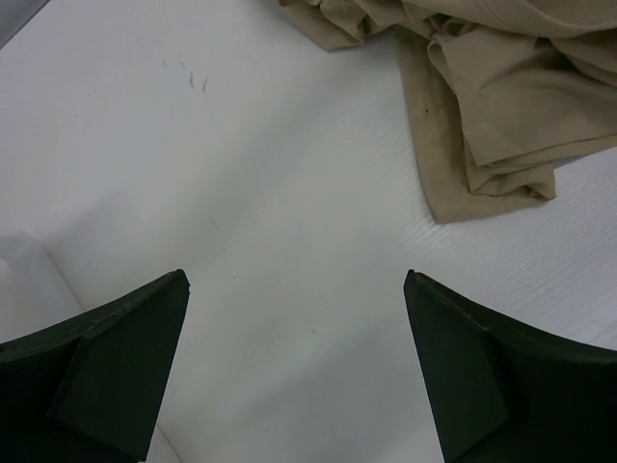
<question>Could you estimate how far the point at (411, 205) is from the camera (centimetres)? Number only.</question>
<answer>31.4</answer>
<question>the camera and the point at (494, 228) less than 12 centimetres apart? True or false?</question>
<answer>false</answer>
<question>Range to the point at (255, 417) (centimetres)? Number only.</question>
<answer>32.4</answer>
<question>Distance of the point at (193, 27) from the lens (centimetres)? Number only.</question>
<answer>38.8</answer>
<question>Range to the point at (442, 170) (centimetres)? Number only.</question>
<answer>30.5</answer>
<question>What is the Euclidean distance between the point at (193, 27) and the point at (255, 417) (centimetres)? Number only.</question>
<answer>38.4</answer>
